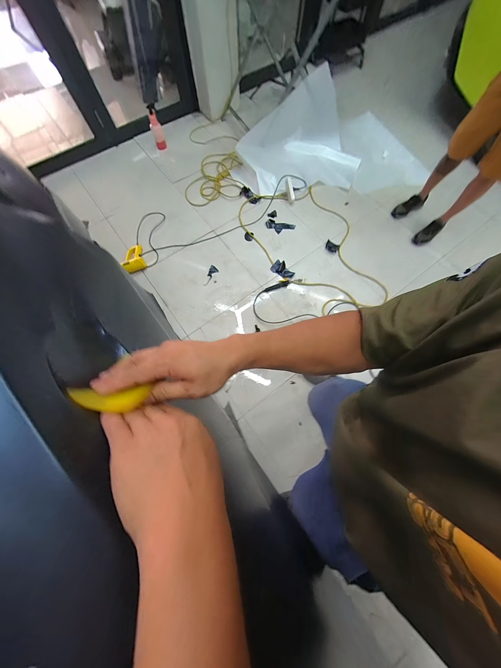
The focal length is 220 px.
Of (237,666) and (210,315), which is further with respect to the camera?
(210,315)

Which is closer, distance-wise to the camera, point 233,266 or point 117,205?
point 233,266

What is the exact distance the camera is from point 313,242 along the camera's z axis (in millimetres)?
1648

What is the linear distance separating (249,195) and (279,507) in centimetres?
200.0

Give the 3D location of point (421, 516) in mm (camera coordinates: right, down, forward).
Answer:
(153, 163, 193)

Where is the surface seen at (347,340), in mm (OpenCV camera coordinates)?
(137, 9, 305)

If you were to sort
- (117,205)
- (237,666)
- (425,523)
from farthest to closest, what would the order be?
(117,205) → (425,523) → (237,666)

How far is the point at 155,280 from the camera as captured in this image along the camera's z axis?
1551mm

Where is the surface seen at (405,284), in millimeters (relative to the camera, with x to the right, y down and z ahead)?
(1223, -392, 1708)

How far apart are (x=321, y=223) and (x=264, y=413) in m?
1.461

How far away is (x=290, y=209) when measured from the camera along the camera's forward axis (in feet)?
5.461

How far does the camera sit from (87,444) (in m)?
0.189

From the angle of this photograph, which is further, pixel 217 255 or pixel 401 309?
pixel 217 255

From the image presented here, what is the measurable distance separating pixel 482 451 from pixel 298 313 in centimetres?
134.1

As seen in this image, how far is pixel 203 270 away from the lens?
1.572 m

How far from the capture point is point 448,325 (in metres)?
0.216

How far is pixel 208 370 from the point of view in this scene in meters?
0.245

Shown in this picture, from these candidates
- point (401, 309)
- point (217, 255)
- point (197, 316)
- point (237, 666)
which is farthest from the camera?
point (217, 255)

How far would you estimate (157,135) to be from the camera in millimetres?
1934

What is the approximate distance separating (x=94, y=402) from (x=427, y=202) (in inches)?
93.72

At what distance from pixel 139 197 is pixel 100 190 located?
306mm

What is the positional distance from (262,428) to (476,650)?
1124 mm

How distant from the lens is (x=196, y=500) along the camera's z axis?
0.159 m
